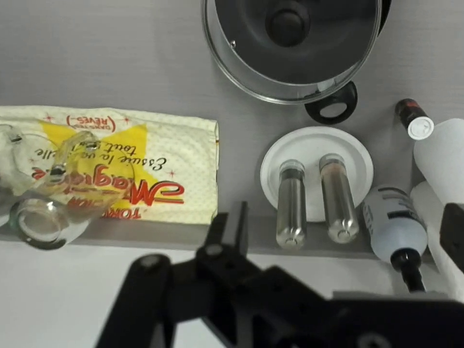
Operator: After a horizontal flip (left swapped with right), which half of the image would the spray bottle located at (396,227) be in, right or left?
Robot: left
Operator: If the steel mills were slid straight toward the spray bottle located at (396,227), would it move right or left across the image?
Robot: right
